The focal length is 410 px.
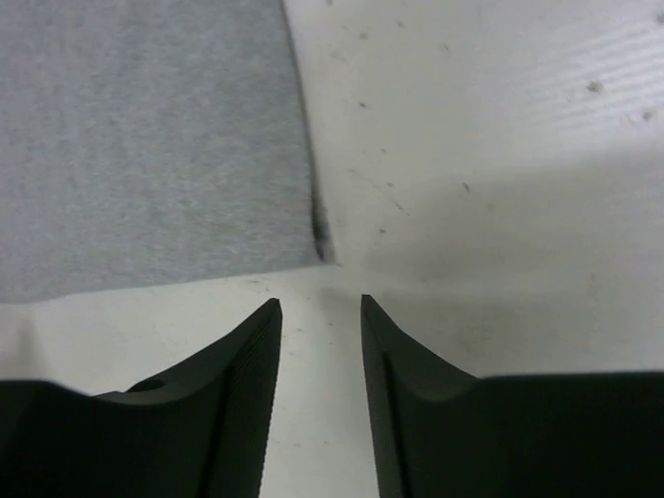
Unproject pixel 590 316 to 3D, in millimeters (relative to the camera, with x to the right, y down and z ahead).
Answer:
(76, 19, 120)

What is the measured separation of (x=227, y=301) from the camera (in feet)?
0.688

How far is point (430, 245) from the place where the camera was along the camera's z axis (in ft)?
0.470

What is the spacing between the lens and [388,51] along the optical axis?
137 millimetres

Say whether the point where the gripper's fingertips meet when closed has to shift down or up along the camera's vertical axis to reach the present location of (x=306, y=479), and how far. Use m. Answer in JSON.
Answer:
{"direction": "down", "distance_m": 0.096}

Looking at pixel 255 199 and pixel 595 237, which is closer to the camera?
pixel 595 237

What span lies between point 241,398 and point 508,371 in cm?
9.3

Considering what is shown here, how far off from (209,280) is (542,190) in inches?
6.37

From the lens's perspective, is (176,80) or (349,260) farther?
(176,80)

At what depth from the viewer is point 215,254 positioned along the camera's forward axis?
0.680ft

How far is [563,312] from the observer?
12.4 cm

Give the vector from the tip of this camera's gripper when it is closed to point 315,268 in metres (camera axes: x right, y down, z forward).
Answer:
(-0.003, -0.013, 0.024)

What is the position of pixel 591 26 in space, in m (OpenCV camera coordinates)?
(0.068, -0.059, 0.106)

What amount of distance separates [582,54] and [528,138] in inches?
0.96

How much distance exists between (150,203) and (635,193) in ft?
0.725

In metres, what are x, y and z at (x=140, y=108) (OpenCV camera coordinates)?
(-0.104, -0.077, 0.217)

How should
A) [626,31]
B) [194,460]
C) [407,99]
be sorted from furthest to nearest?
1. [407,99]
2. [626,31]
3. [194,460]

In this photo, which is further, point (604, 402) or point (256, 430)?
point (256, 430)

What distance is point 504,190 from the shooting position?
0.126 metres

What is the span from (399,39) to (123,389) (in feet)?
0.961

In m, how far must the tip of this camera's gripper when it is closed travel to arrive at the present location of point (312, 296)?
0.029

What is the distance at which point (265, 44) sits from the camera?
16.4 cm

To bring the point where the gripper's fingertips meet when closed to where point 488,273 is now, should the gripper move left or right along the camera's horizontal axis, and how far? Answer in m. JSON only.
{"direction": "right", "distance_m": 0.056}

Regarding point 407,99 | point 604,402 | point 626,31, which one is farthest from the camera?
point 407,99

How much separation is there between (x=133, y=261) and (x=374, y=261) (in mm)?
169

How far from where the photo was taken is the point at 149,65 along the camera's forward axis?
206 millimetres

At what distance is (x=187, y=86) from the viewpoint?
0.636 feet
